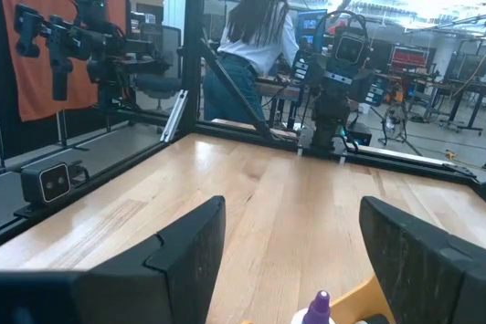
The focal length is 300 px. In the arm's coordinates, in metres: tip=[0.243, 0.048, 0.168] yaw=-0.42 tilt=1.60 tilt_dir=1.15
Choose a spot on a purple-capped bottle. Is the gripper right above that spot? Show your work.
Purple-capped bottle: pixel (317, 308)
Where the gripper would land: below the picture
Error right in the picture ≈ 0.024 m
Error up in the picture ≈ 0.024 m
Picture right, in the arm's axes = (cos(yaw), sin(yaw)) = (cos(-0.42), sin(-0.42)) = (0.913, -0.408)
Picture up, in the arm's axes = (-sin(yaw), cos(yaw)) = (0.408, 0.913)
Move = error right × picture right + error up × picture up = 0.024 × (0.913, -0.408) + 0.024 × (0.408, 0.913) = (0.032, 0.012) m
New position = tip + move = (0.243, 0.048) + (0.032, 0.012) = (0.275, 0.060) m
Distance to move = √(0.032² + 0.012²) = 0.034 m
Lined up (within 0.02 m)? 0.034 ≥ 0.02, so no
